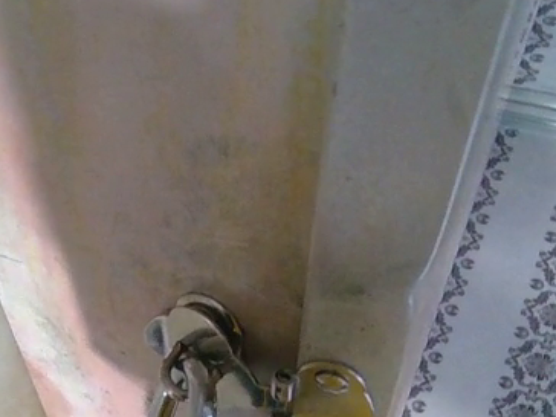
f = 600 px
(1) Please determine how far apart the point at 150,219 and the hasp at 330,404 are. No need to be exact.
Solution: About 38 millimeters
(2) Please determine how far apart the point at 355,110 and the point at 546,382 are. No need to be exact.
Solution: About 708 millimeters
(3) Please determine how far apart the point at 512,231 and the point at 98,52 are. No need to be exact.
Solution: About 742 millimeters
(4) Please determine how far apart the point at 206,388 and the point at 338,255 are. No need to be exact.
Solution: About 31 millimeters
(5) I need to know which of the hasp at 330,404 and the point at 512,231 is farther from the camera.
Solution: The point at 512,231
